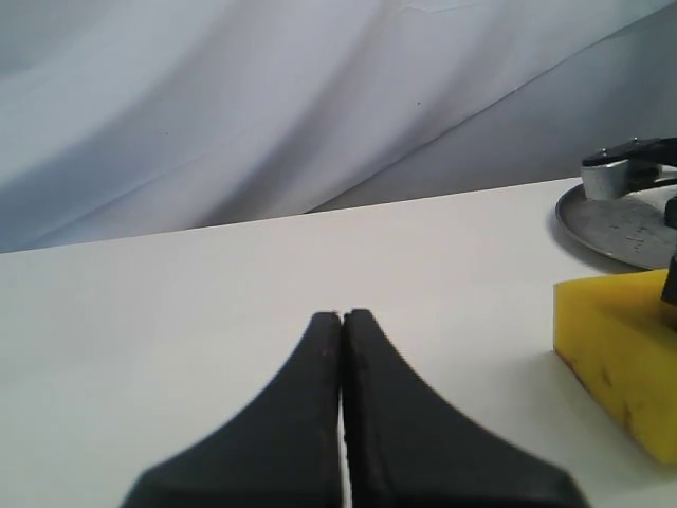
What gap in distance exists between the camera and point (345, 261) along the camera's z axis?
1.585ft

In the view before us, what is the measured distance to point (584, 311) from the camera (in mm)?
286

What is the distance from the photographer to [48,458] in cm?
30.9

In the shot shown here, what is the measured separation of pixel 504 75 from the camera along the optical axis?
709 mm

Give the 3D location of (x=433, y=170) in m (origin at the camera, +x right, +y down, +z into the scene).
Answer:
(0.147, -0.090, 0.790)

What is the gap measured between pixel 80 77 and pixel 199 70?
13.4cm

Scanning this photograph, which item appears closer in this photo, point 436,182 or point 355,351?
point 355,351

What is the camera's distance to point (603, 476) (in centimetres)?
24.7

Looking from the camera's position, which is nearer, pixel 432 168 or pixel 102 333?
pixel 102 333

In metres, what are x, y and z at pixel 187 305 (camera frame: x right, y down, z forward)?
(-0.128, 0.064, 0.450)

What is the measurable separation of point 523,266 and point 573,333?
0.447 feet

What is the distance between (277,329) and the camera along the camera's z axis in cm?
40.0

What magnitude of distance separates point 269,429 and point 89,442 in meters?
0.302

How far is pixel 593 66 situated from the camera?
712mm

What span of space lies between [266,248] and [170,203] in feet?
0.800

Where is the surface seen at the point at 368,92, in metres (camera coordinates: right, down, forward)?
(0.043, -0.185, 0.698)

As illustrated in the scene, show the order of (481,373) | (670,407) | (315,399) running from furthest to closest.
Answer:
(481,373) > (670,407) > (315,399)

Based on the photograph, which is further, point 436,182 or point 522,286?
point 436,182

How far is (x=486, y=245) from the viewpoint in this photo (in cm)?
47.6

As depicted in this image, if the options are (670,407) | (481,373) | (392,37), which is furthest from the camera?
(392,37)

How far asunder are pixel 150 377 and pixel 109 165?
0.390 m

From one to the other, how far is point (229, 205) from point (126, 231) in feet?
0.464

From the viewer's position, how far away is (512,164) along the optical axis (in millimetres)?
789
